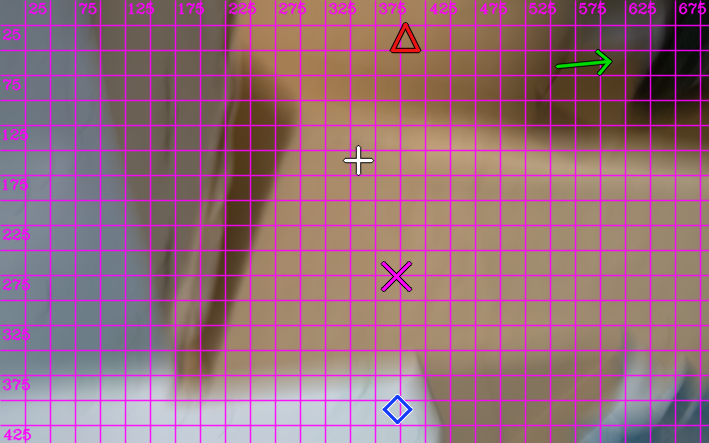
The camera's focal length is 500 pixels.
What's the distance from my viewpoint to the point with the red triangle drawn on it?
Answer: approx. 10.4 in
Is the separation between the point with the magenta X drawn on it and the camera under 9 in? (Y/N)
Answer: Y
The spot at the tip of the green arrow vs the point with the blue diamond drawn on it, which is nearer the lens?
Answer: the spot at the tip of the green arrow
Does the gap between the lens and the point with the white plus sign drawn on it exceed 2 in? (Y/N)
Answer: Y
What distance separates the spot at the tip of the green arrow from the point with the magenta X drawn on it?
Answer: approx. 11.0 in
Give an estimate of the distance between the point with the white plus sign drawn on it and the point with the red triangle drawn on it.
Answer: approx. 8.3 in
